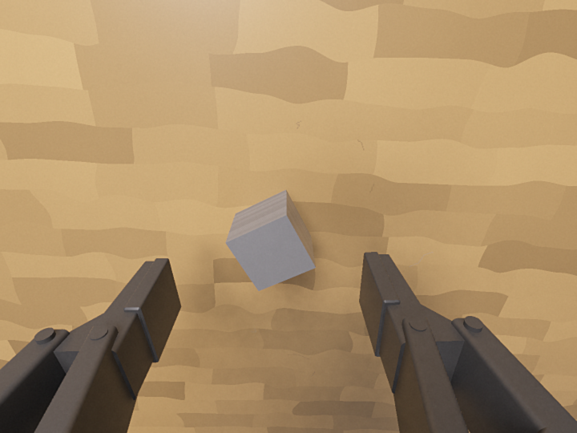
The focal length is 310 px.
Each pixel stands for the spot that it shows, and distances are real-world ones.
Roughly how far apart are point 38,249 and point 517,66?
0.24 meters

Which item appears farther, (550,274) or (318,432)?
(318,432)

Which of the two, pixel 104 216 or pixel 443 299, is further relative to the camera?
pixel 443 299

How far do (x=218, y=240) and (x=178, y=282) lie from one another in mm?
36

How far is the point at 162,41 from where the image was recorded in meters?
0.12

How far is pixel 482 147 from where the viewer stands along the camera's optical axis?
0.14 metres

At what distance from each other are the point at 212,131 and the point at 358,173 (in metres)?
0.07

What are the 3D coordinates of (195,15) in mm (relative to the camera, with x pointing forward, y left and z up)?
(113, 34, 75)

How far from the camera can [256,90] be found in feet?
0.41

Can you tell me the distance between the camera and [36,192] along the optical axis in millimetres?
143

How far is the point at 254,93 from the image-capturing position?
0.12 meters

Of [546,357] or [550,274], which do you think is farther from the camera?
[546,357]

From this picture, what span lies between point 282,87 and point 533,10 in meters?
0.10

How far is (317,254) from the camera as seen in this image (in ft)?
0.52

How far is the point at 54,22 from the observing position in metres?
0.11

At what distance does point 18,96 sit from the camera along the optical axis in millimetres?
125

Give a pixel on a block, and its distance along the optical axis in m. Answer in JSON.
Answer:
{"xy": [271, 241], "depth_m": 0.124}

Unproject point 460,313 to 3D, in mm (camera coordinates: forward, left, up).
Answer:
(178, -101, -56)
